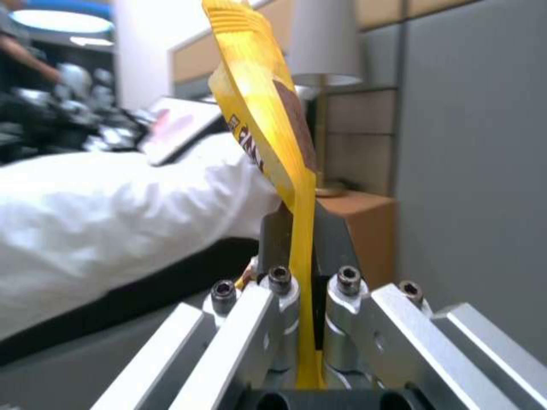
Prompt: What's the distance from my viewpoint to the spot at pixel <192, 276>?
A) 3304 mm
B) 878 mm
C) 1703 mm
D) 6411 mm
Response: B

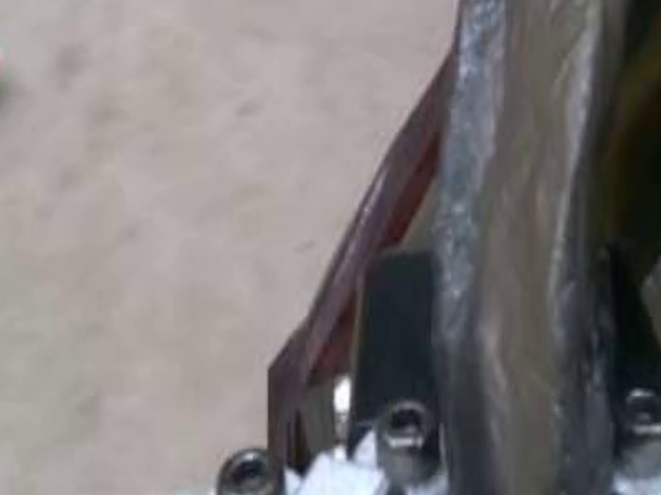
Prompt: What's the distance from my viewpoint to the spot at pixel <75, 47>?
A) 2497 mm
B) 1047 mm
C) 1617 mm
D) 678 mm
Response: D

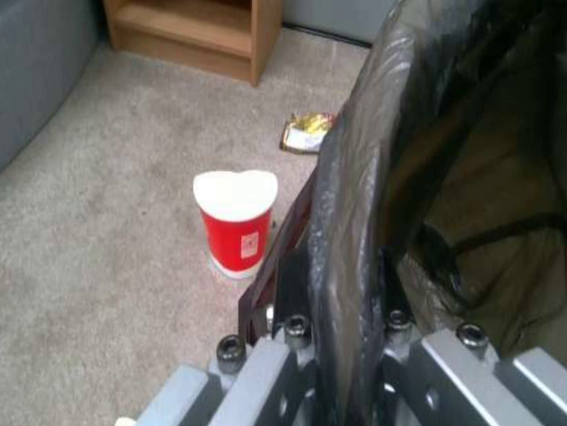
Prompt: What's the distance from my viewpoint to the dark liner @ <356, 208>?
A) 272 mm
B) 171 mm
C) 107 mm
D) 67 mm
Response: C

